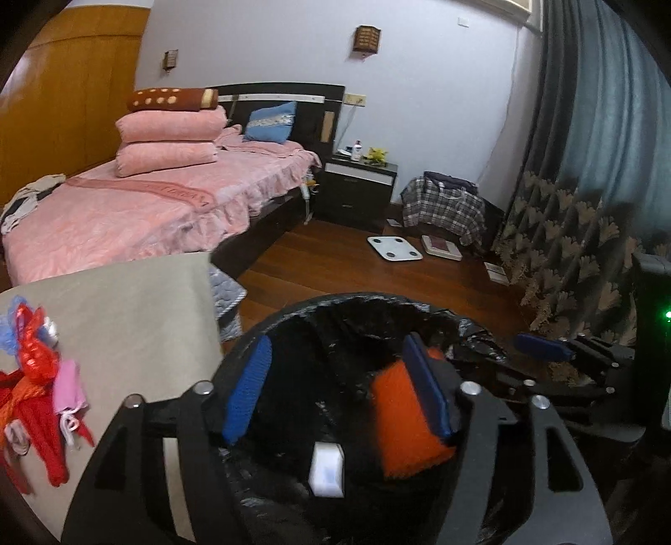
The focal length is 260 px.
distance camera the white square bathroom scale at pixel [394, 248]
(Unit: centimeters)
162.7 centimeters
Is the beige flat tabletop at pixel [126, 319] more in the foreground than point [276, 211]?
Yes
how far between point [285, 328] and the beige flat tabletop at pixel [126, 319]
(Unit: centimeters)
22.3 centimeters
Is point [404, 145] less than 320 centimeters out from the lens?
Yes
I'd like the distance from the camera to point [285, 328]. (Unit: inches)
11.4 inches
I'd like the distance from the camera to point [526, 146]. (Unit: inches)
51.2 inches
